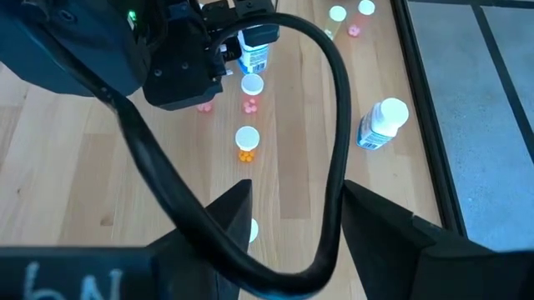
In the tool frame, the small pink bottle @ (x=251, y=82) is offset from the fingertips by 1.1 in to the left, 0.6 in up and 9.3 in forward.
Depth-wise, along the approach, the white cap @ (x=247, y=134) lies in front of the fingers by 7.5 in.
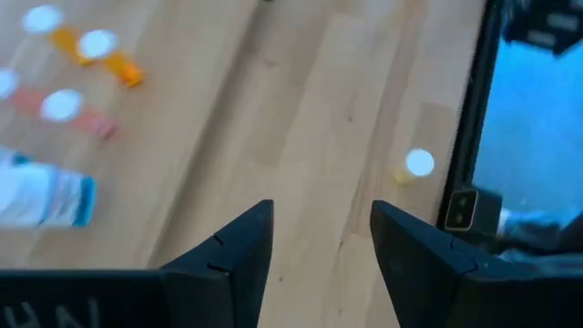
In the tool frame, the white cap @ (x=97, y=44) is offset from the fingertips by 7.5 in to the left, 2.7 in up and 7.5 in forward.
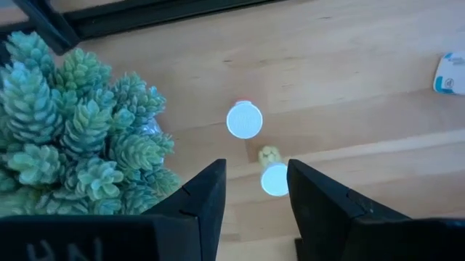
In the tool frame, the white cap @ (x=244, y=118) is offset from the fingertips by 0.1 in to the left, 0.3 in up and 2.6 in forward.
